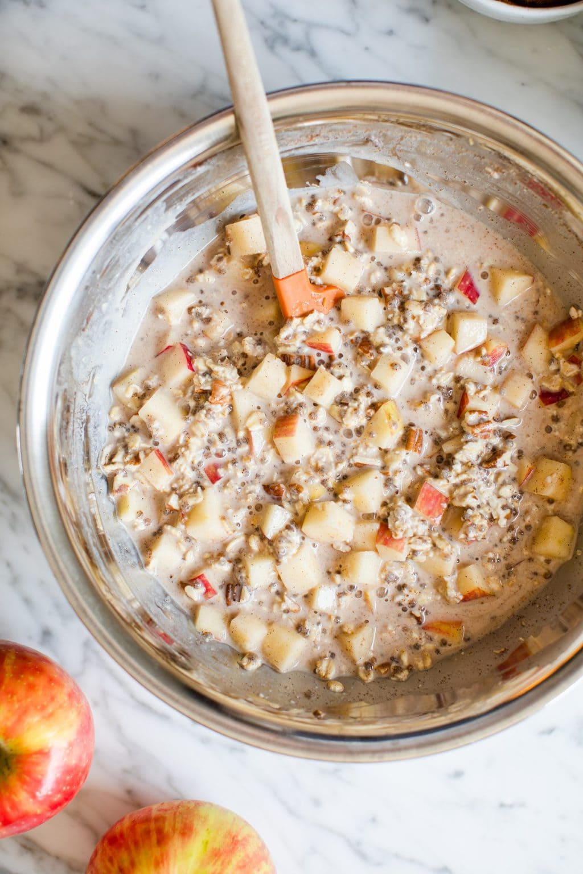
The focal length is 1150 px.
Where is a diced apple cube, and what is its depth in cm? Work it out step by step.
Position in the image: (163, 416)
Endpoints: (155, 391), (171, 443)
Span in the image = √((171 − 155)² + (443 − 391)²) = 54 px
Real span ≈ 2.0 cm
Depth = focal length × real span ÷ span in the image = 1150 × 2.0 ÷ 54 = 42.6 cm
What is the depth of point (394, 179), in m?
0.426
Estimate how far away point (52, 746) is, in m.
0.404
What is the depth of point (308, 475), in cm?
42.5
